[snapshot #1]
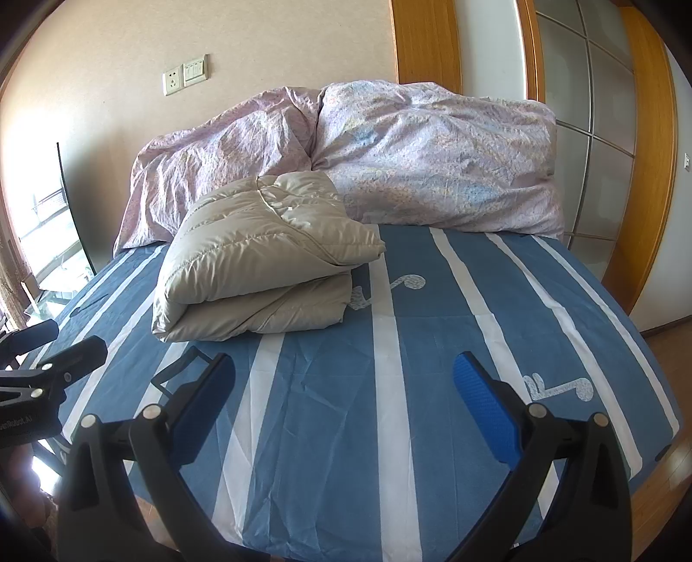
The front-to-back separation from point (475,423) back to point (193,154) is 13.0 inches.
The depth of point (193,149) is 20.6 inches.
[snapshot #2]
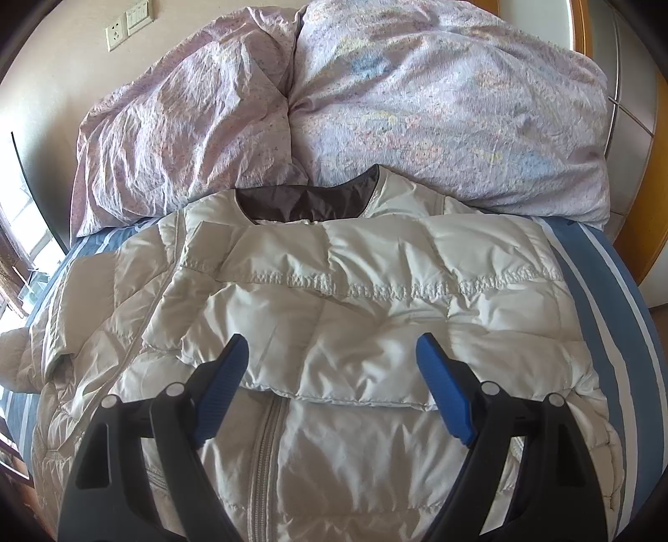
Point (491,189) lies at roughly 11.0 inches from the camera.
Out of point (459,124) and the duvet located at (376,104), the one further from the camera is the duvet located at (376,104).
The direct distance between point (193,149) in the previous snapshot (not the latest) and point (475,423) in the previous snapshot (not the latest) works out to 29.5 inches.
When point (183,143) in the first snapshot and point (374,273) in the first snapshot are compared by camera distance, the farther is point (183,143) in the first snapshot.
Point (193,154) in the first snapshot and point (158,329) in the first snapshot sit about 19.0 inches from each other.
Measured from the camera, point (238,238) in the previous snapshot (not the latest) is 10.4 inches away.
